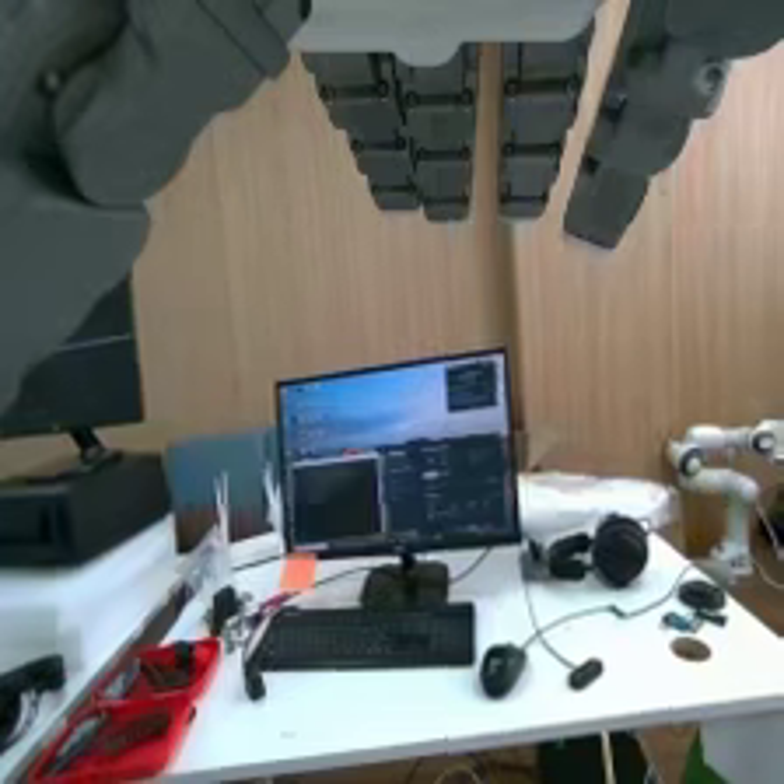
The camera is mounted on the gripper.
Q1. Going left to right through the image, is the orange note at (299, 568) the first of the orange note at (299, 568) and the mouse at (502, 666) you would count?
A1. yes

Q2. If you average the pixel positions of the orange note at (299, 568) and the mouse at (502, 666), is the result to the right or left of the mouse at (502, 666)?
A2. left

